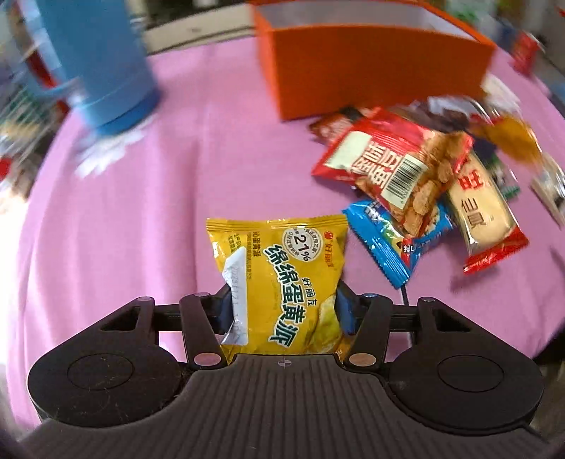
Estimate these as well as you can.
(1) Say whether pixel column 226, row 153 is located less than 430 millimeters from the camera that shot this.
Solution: yes
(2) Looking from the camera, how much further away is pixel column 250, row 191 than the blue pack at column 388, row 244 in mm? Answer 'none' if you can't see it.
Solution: about 49 millimeters
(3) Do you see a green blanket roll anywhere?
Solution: no
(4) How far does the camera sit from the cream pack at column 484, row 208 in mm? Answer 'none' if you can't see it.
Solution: about 135 millimeters
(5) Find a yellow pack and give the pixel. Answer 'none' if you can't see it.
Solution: column 279, row 282
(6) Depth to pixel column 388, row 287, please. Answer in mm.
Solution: about 165 millimeters
